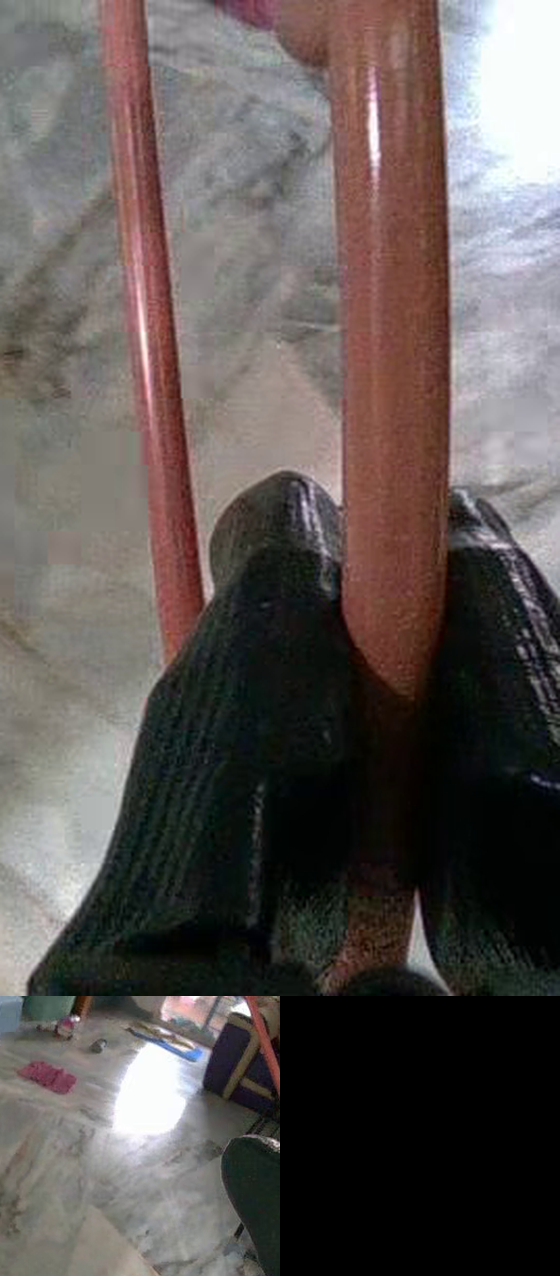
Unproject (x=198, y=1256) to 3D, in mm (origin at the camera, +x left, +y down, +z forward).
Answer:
(-174, 371, 1243)

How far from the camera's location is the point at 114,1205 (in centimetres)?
127.5

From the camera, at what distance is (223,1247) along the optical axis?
1.321 meters

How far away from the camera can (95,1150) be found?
147.2 centimetres

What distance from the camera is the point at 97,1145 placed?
1.506 m

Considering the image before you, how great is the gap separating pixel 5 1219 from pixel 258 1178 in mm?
1057

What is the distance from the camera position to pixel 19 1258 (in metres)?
0.969

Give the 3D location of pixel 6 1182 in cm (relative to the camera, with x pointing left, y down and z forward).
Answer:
(41.2, 14.6, 115.7)

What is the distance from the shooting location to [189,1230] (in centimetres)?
132.4

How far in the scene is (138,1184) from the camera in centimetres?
141.2

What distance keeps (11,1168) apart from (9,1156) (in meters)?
0.061

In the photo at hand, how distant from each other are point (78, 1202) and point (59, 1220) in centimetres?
10.6

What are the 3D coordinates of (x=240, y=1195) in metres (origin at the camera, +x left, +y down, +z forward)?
(-0.024, 0.015, 0.101)

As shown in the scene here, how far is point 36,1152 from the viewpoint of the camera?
1.330 meters

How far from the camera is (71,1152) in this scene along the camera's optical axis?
4.619 feet

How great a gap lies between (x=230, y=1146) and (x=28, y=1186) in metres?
1.153
